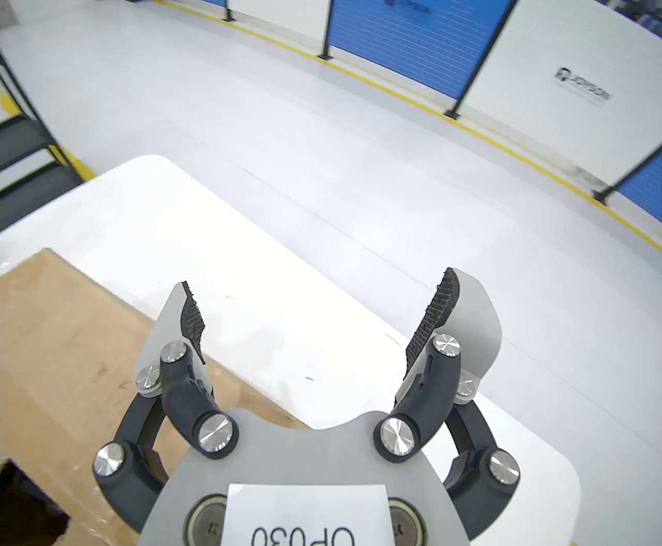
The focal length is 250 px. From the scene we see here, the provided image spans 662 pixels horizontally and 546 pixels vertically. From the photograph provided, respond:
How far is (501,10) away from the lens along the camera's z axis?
60.66 inches

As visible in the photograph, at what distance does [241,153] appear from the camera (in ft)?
5.087

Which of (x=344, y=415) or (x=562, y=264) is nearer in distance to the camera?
(x=344, y=415)

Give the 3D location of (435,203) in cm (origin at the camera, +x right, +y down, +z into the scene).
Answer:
(75.1, -38.2, 154.7)

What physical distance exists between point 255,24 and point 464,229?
10.422 feet

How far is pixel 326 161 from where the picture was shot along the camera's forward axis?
5.286ft

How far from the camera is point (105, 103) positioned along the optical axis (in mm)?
1660

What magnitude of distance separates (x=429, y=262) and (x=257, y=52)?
2548 millimetres

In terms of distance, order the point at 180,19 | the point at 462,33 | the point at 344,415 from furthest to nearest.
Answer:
the point at 180,19
the point at 462,33
the point at 344,415

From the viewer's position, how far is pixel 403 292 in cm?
118.8

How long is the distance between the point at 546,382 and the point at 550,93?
207.1 centimetres

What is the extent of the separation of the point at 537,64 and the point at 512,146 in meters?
0.615

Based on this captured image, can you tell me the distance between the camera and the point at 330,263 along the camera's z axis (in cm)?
121.8

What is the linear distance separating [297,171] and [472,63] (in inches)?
70.30

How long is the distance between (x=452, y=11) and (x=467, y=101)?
673 mm

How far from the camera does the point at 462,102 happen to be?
2.075 meters

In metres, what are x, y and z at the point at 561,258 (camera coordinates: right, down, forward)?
(1.556, -0.040, 1.459)

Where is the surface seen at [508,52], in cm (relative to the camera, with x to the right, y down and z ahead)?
(145.4, -159.1, 167.6)

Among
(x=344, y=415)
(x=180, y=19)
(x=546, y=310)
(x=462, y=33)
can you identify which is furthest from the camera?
(x=180, y=19)

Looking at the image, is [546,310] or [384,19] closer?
[546,310]

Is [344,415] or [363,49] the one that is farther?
[363,49]

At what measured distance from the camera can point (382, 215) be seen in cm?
142.8

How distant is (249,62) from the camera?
2.181 meters
